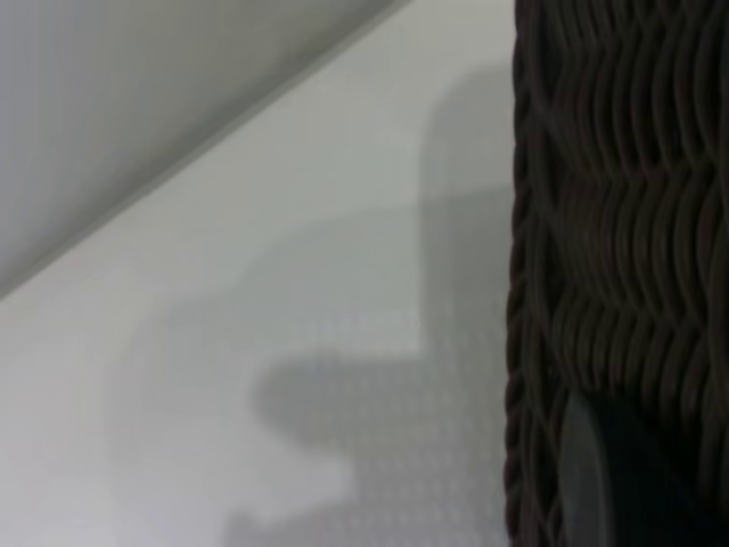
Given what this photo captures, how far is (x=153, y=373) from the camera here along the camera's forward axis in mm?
273

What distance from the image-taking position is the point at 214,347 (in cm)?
27.4

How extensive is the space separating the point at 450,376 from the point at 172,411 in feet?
0.352

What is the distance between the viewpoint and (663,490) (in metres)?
0.093

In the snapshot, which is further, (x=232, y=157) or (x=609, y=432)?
(x=232, y=157)

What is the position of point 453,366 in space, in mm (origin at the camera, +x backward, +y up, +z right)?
(-268, -33, 31)

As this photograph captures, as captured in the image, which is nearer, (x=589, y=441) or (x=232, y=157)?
(x=589, y=441)

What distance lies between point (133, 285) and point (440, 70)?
15.7 centimetres

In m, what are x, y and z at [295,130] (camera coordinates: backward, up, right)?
(-0.298, 0.065, -0.033)

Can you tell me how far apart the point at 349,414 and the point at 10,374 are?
133 mm

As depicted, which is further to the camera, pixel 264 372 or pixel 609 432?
pixel 264 372

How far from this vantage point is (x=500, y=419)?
0.861ft

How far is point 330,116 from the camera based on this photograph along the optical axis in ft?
0.980

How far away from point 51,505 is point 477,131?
0.222 m

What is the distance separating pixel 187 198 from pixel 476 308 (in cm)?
12.8

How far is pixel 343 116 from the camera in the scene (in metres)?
0.298

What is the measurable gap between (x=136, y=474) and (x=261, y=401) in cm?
5.3

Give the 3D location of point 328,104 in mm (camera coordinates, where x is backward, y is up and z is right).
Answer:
(-300, 76, -19)

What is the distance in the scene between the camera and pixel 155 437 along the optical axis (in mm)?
266

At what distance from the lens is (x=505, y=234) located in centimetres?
28.2

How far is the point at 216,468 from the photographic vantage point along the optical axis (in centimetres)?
26.3
